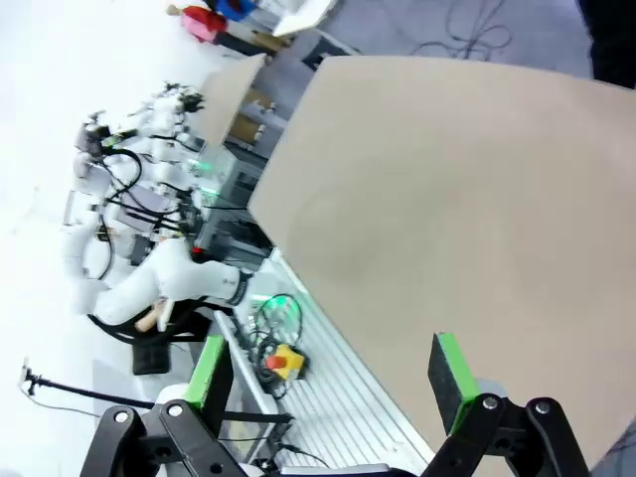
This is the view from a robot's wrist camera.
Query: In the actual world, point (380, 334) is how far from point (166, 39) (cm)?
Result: Point (166, 39) lies at a distance from point (380, 334) of about 515.2 centimeters.
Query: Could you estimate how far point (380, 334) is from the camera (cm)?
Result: The estimated depth of point (380, 334) from the camera is 60.6 centimeters.
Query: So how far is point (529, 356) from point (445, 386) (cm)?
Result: The actual distance between point (529, 356) and point (445, 386) is close to 36.2 centimeters.
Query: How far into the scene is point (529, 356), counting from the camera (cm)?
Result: The estimated depth of point (529, 356) from the camera is 39.1 centimeters.
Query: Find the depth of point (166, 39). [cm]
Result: The estimated depth of point (166, 39) from the camera is 414.5 centimeters.
